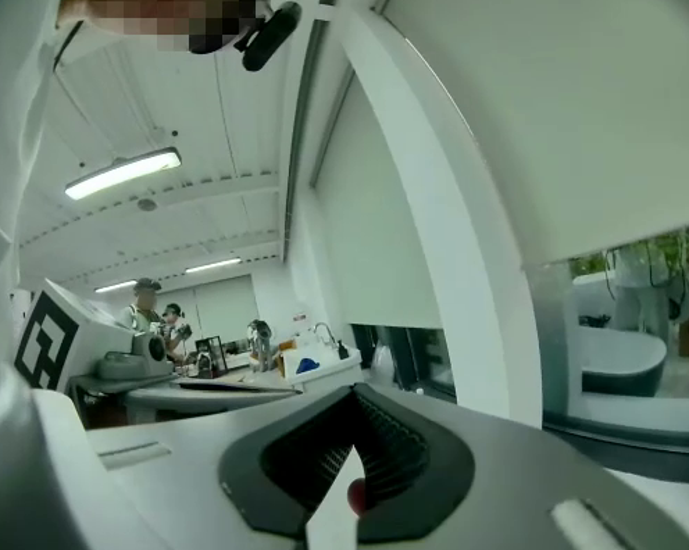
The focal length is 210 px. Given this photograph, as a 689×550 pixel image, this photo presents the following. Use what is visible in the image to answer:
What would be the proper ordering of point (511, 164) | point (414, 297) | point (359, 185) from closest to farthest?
point (511, 164) → point (414, 297) → point (359, 185)

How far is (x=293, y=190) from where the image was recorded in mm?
2669

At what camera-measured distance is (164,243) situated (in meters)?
3.178

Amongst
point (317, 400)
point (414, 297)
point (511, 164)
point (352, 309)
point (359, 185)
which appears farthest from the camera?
point (352, 309)

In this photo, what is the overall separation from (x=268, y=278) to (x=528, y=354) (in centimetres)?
468.3

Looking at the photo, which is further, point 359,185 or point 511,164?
point 359,185

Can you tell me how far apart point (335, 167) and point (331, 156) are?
15.1 centimetres

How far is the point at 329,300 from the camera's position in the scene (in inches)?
84.43

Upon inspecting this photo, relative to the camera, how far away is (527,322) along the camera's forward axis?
0.456m

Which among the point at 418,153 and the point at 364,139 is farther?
the point at 364,139

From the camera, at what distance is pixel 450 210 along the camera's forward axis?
51.2cm

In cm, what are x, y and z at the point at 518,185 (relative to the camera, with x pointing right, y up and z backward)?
(46.1, 24.7, -43.5)

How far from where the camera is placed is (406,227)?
0.927 m

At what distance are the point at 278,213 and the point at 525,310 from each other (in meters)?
3.606

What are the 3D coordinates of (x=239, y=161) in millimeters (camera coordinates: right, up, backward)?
(-1158, 1243, -2050)

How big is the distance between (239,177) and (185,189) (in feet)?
2.165

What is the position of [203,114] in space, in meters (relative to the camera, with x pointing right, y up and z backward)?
(-1.177, 1.325, -1.329)

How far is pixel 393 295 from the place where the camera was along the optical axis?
44.69 inches

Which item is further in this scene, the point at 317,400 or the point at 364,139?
the point at 364,139

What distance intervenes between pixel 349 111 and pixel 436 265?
126.4 cm

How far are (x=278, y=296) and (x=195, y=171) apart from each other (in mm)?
3086

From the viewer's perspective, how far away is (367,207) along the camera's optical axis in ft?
4.091

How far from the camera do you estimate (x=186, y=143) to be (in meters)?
1.544
